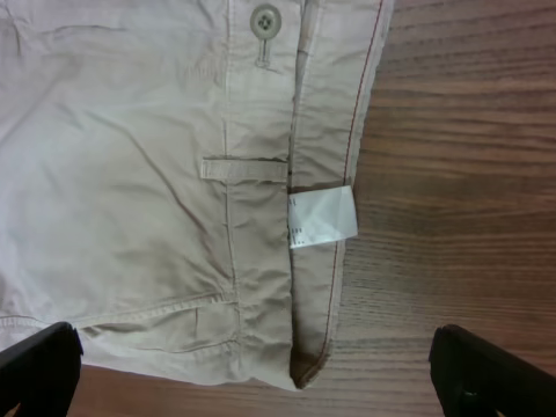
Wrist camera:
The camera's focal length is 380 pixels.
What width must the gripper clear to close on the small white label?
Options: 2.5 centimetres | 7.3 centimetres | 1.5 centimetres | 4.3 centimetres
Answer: 4.3 centimetres
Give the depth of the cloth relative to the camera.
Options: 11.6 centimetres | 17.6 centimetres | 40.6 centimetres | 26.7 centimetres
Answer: 26.7 centimetres
